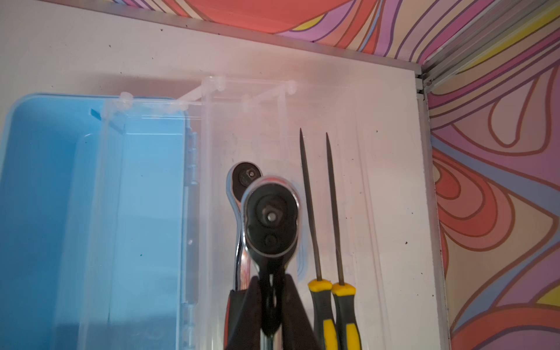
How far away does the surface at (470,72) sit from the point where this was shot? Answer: 32.5 centimeters
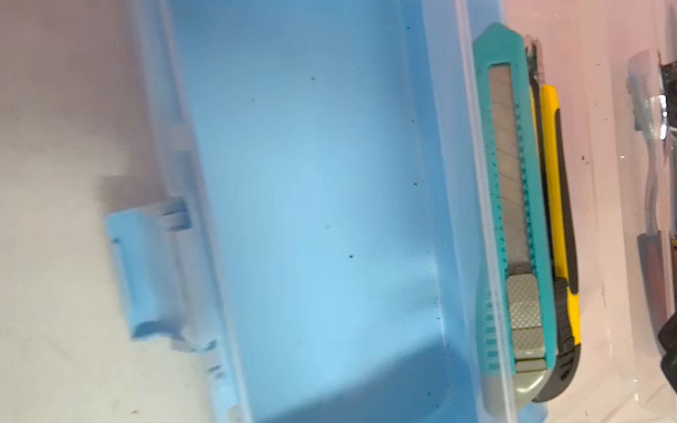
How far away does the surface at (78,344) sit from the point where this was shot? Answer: 19.0 centimeters
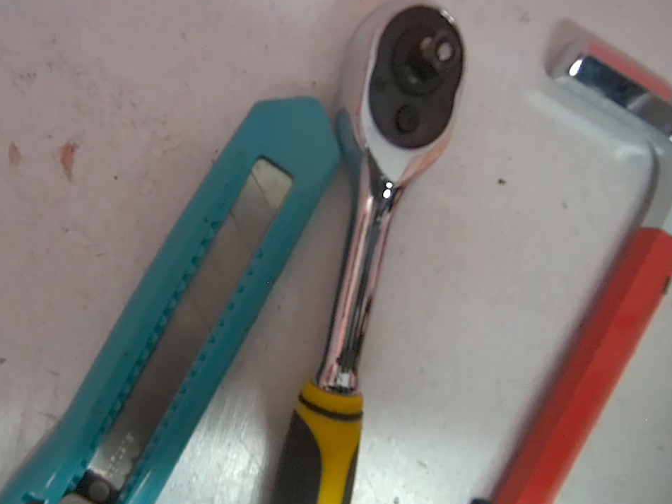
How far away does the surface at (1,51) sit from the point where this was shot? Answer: 9.8 centimeters
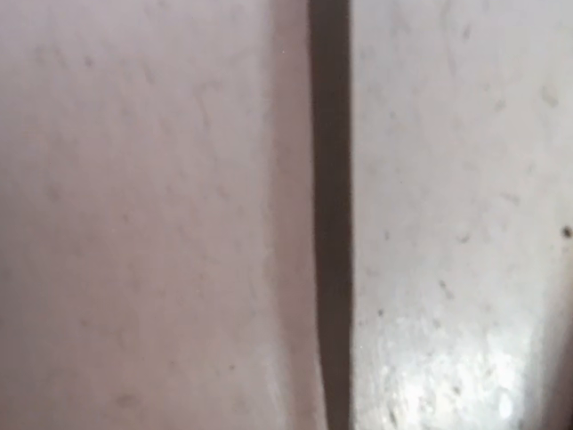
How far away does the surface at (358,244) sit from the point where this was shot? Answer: 7.8 centimeters
